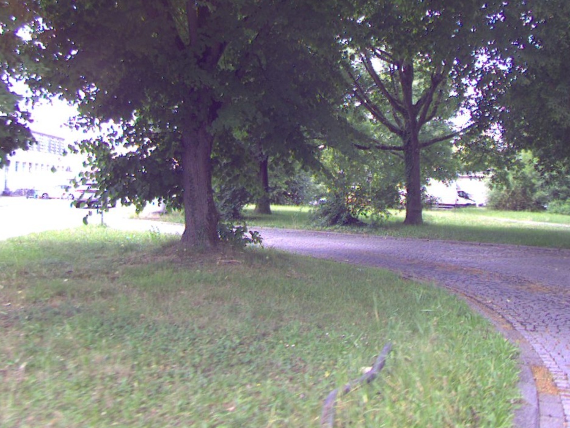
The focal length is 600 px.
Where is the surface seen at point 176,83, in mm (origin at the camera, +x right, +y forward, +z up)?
(-1760, 9525, 2026)

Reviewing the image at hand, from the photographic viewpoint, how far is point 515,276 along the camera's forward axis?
401 inches

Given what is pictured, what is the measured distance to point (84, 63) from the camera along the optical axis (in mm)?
7657

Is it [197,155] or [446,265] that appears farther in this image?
[446,265]

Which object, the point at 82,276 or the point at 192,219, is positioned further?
the point at 192,219

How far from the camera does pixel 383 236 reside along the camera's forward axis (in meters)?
16.8

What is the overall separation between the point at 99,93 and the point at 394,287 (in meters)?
5.61

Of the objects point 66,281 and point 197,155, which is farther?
point 197,155

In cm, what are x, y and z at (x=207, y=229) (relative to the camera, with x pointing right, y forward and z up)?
(-137, 1043, -25)

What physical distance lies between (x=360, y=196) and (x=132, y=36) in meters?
14.7

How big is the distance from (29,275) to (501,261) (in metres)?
8.49

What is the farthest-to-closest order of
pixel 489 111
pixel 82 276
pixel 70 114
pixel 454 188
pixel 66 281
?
pixel 454 188, pixel 489 111, pixel 70 114, pixel 82 276, pixel 66 281

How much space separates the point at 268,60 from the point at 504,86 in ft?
22.1

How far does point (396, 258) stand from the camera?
40.0 ft

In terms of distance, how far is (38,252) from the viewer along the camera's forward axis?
993 cm

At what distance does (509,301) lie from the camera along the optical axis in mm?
8049

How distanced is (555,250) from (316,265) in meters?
6.84

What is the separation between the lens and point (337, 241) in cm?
1547

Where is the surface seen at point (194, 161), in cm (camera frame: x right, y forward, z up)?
(-159, 1036, 88)

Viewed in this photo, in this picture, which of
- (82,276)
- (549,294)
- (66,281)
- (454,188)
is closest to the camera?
(66,281)

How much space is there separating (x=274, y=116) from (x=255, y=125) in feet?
1.20

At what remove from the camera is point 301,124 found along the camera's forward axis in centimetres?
972

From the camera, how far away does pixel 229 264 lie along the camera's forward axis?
874 cm
